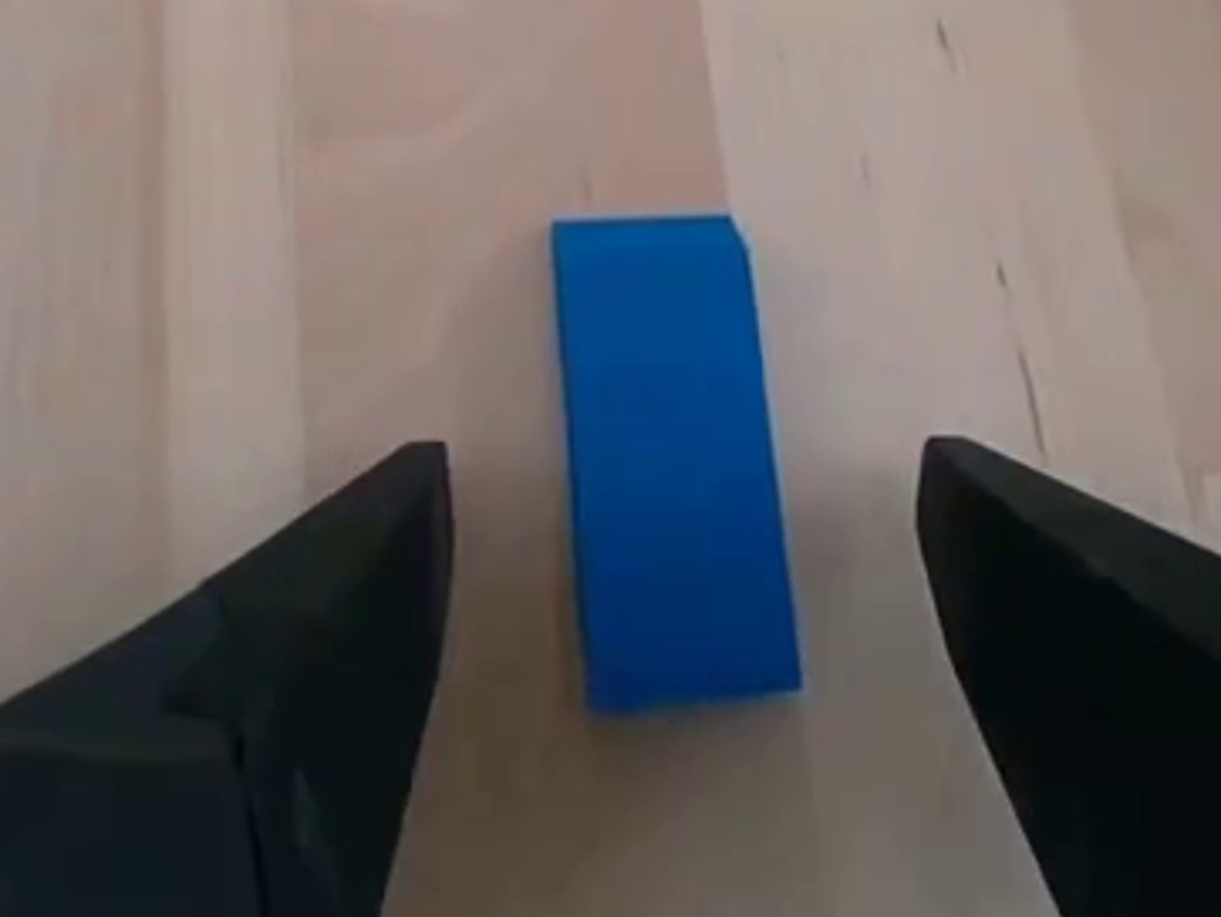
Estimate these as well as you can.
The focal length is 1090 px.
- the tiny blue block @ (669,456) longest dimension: 2 inches
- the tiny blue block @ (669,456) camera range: 4 inches
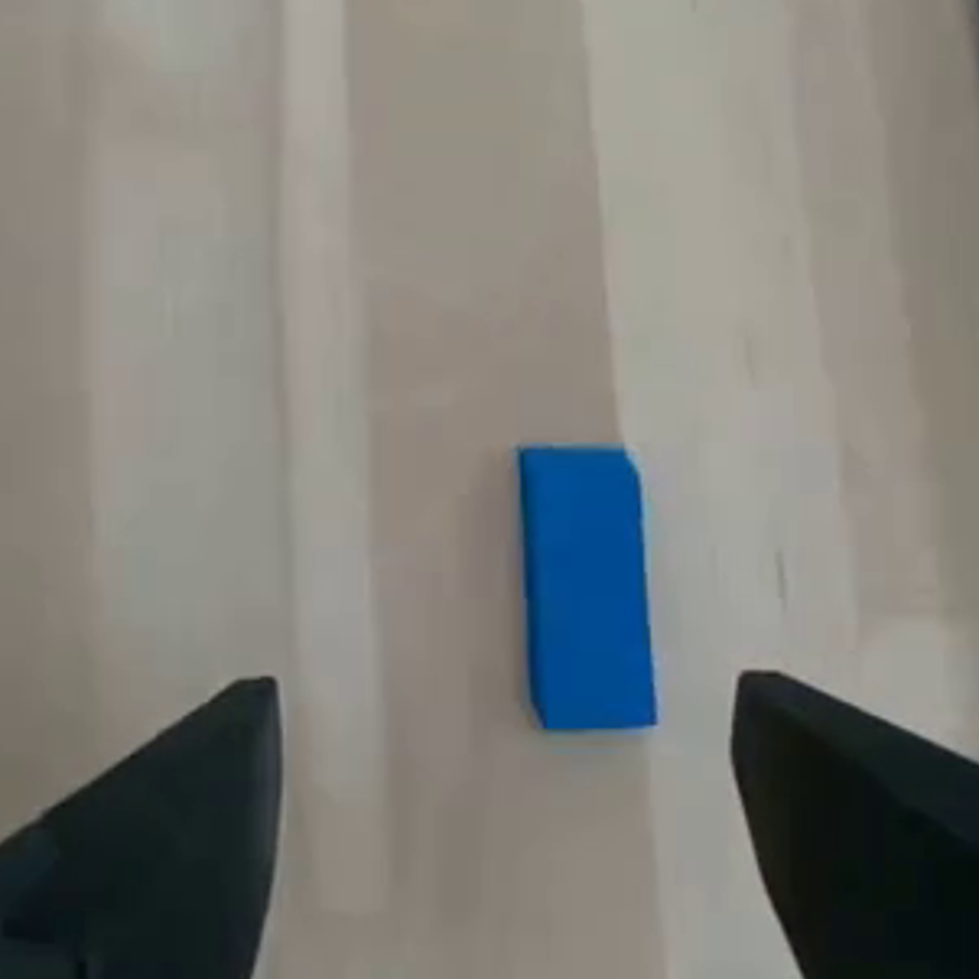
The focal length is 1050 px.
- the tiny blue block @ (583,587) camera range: 6 inches
